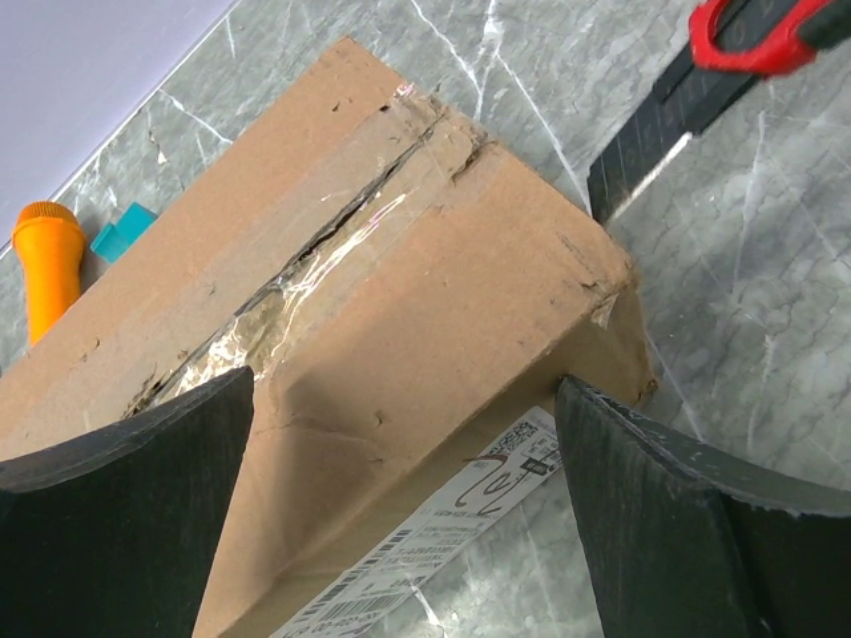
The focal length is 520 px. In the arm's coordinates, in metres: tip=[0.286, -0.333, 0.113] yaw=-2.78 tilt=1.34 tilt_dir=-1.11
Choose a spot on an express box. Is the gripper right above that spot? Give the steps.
Express box: at (399, 306)
Where the gripper would land: (403, 384)
Gap right in the image ≈ 0.002 m
Gap up in the image ≈ 0.020 m
Image right, in the arm's axes = (cos(yaw), sin(yaw)) = (cos(-2.78), sin(-2.78)) = (-0.935, -0.354)
Image up, in the arm's axes = (-sin(yaw), cos(yaw)) = (0.354, -0.935)
Move = gap right × image right + gap up × image up = 0.002 × (-0.935, -0.354) + 0.020 × (0.354, -0.935) = (0.005, -0.019) m
Goal = tip + move = (0.286, -0.333) + (0.005, -0.019) = (0.291, -0.352) m
Length of the move = √(0.005² + (-0.019)²) = 0.01965 m
Lined up (within 0.02 m)? 0.01965 < 0.02, so yes
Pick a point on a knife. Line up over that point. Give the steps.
Knife: at (718, 80)
Where the gripper would land: (403, 384)
Gap right in the image ≈ 0.090 m
Gap up in the image ≈ 0.051 m
Image right, in the arm's axes = (cos(yaw), sin(yaw)) = (cos(-2.78), sin(-2.78)) = (-0.935, -0.354)
Image up, in the arm's axes = (-sin(yaw), cos(yaw)) = (0.354, -0.935)
Move = gap right × image right + gap up × image up = 0.090 × (-0.935, -0.354) + 0.051 × (0.354, -0.935) = (-0.066, -0.080) m
Goal = tip + move = (0.286, -0.333) + (-0.066, -0.080) = (0.220, -0.413) m
Length of the move = √((-0.066)² + (-0.080)²) = 0.104 m
Lined up already (within 0.02 m)? 0.104 ≥ 0.02, so no
